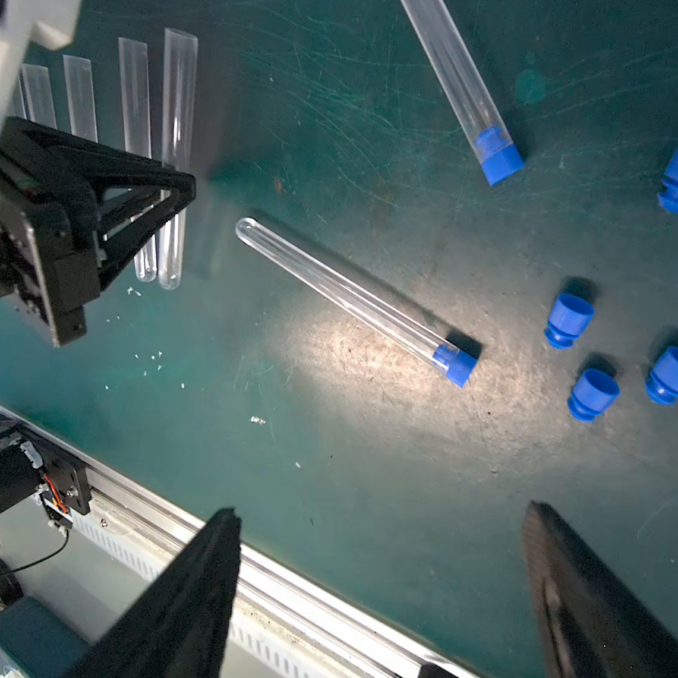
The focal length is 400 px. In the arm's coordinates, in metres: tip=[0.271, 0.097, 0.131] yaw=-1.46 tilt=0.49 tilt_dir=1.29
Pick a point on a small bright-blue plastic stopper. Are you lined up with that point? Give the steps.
Small bright-blue plastic stopper: pixel (569, 317)
Spot straight below the gripper: (485, 348)
Offset right in the image ~ 0.036 m
Offset up in the image ~ 0.025 m
Image right, in the arm's axes = (cos(yaw), sin(yaw)) = (cos(-1.46), sin(-1.46)) = (0.111, -0.994)
Image up, in the arm's axes = (-sin(yaw), cos(yaw)) = (0.994, 0.111)
Move = offset right * image right + offset up * image up = 0.036 * (0.111, -0.994) + 0.025 * (0.994, 0.111) = (0.029, -0.033) m
Goal = tip + move = (0.271, 0.097) + (0.029, -0.033) = (0.300, 0.064) m
Length of the move = sqrt(0.029**2 + (-0.033)**2) = 0.044 m
Lined up (within 0.02 m)? 0.044 >= 0.02, so no
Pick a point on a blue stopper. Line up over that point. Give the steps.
Blue stopper: pixel (676, 376)
Spot straight below the gripper: (485, 348)
Offset right in the image ~ 0.076 m
Offset up in the image ~ 0.008 m (measured in the arm's xy plane; from this camera angle, the point appears below the landing spot)
Image right, in the arm's axes = (cos(yaw), sin(yaw)) = (cos(-1.46), sin(-1.46)) = (0.111, -0.994)
Image up, in the arm's axes = (-sin(yaw), cos(yaw)) = (0.994, 0.111)
Move = offset right * image right + offset up * image up = 0.076 * (0.111, -0.994) + 0.008 * (0.994, 0.111) = (0.016, -0.075) m
Goal = tip + move = (0.271, 0.097) + (0.016, -0.075) = (0.287, 0.022) m
Length of the move = sqrt(0.016**2 + (-0.075)**2) = 0.077 m
Lined up already (within 0.02 m)? 0.077 >= 0.02, so no
